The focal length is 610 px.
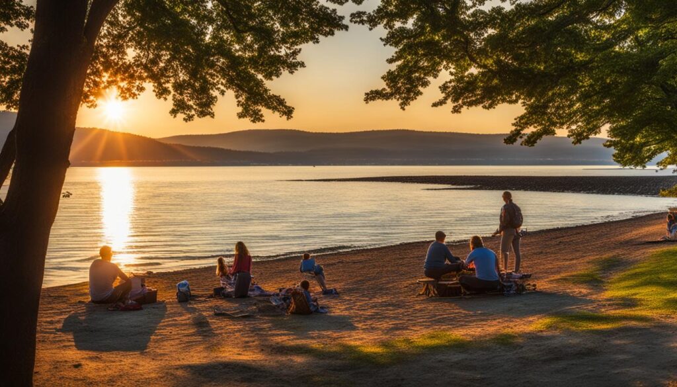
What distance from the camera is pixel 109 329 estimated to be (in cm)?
1352

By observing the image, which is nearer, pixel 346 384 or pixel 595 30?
pixel 346 384

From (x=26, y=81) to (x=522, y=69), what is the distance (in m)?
10.4

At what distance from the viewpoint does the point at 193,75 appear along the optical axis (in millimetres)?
15016

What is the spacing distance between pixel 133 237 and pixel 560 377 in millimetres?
43091

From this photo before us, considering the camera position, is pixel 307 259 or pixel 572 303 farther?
pixel 307 259

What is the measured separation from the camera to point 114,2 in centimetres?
895

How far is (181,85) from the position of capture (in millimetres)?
15523

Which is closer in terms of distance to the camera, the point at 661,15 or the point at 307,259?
the point at 661,15

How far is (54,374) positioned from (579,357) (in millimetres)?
8160

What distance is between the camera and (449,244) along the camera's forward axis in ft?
121

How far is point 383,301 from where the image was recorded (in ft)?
55.7

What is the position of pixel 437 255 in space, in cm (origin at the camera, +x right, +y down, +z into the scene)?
(268, 169, 1648)

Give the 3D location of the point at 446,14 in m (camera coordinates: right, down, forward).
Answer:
(2.37, -3.91, 13.32)

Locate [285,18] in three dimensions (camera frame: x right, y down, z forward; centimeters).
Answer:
(-130, -428, 1483)

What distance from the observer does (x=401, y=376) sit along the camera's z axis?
9.05 metres

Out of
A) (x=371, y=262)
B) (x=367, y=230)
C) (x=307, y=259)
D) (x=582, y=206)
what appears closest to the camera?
(x=307, y=259)

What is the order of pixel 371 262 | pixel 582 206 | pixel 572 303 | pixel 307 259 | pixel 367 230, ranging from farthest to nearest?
pixel 582 206 > pixel 367 230 > pixel 371 262 > pixel 307 259 > pixel 572 303

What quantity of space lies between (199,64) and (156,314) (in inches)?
251

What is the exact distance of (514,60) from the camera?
14203mm

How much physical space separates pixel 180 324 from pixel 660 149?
2421 centimetres

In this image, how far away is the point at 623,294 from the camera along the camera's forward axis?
15.1 m

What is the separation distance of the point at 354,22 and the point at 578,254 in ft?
58.4
